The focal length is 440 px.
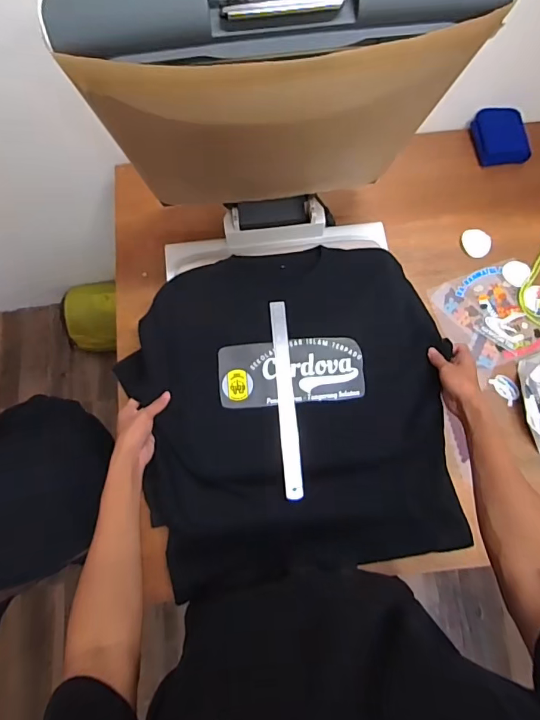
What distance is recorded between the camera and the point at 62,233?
1842 mm

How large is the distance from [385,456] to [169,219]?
0.643 metres

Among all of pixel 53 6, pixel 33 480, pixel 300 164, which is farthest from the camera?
pixel 33 480

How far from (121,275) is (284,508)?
1.828ft

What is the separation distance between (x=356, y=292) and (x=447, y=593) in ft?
4.005

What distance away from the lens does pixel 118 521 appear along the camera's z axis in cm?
56.5

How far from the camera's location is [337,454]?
760 millimetres

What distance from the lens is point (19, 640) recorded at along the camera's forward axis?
143.1 cm

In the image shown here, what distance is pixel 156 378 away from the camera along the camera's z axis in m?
0.758

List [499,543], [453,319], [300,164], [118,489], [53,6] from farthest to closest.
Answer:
[453,319] > [300,164] > [118,489] > [499,543] > [53,6]

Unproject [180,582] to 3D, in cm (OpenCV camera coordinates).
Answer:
(-14.8, 36.7, 72.8)

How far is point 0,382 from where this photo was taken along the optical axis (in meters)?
1.644

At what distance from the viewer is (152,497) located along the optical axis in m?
0.737

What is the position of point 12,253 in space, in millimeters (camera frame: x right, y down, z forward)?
(-1052, -434, 1798)

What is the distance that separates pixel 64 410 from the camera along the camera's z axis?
1108 mm

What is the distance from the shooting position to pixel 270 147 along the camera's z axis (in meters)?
0.669

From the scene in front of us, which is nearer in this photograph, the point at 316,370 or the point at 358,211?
the point at 316,370

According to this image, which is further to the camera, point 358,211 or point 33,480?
point 33,480

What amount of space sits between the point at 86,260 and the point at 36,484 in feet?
3.684

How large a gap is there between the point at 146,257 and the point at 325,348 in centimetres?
42.7

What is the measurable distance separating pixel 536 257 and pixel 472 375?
39.9 centimetres

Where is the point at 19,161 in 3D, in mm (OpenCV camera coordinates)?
(-962, -763, 1695)

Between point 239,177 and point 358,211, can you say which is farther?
point 358,211
